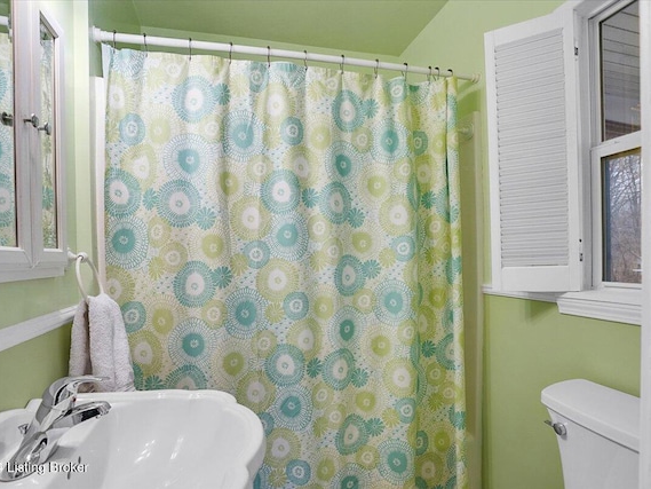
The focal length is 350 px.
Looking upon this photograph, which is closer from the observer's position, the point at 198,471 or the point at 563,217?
the point at 198,471

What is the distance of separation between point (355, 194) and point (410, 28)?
4.24 feet

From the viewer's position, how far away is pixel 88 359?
0.98 metres

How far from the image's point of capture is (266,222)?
4.62 ft

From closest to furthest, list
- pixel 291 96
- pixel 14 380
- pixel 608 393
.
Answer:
pixel 14 380 → pixel 608 393 → pixel 291 96

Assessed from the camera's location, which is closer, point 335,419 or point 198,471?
point 198,471

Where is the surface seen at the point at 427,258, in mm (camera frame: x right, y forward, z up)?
(470, 1608, -63)

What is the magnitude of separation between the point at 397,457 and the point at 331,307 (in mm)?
683

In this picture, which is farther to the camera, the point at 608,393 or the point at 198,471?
the point at 608,393

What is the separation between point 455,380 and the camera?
4.97 feet

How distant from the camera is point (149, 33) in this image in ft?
6.81

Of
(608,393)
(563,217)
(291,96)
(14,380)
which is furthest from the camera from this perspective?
(291,96)

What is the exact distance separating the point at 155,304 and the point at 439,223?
1228mm

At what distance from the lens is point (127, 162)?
4.24 ft

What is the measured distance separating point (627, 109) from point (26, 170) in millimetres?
1696

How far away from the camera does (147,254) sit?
4.26ft

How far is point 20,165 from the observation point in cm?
73

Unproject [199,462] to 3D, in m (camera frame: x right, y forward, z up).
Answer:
(-0.27, 0.76, -0.47)

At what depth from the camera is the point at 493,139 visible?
1.29 metres

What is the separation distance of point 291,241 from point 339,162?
0.41 metres

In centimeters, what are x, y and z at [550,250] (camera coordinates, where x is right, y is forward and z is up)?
(78, 121, -2)

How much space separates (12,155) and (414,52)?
2.19 m

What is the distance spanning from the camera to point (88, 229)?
3.84 feet
